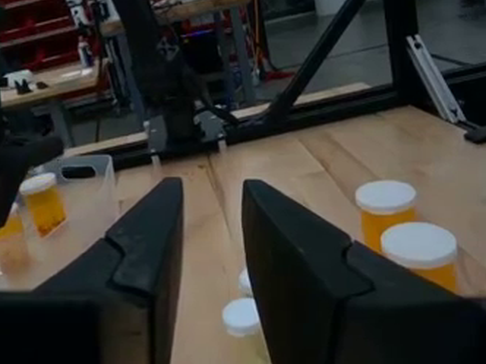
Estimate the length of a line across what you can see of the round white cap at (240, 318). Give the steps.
Physical span ≈ 2.2 cm
Edges: (236, 300), (245, 335)
Apparent span = √((245 − 236)² + (335 − 300)²) = 36 px
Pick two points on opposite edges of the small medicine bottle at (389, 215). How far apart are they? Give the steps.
Physical span ≈ 3.8 cm
Edges: (362, 218), (414, 213)
Apparent span = √((414 − 362)² + (218 − 213)²) = 52 px
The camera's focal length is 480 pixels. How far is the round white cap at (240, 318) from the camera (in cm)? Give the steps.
Distance from the camera = focal length × physical span ÷ apparent span = 480 × 2.2 ÷ 36 = 29.3 cm
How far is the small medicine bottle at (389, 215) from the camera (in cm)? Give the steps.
Distance from the camera = focal length × physical span ÷ apparent span = 480 × 3.8 ÷ 52 = 35.1 cm
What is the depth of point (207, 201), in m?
0.576
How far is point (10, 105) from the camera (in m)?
2.149
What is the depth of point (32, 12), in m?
3.785
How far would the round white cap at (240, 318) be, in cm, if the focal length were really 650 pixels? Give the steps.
Distance from the camera = focal length × physical span ÷ apparent span = 650 × 2.2 ÷ 36 = 39.7 cm
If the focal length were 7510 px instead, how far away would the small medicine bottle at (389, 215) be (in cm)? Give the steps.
Distance from the camera = focal length × physical span ÷ apparent span = 7510 × 3.8 ÷ 52 = 548.8 cm
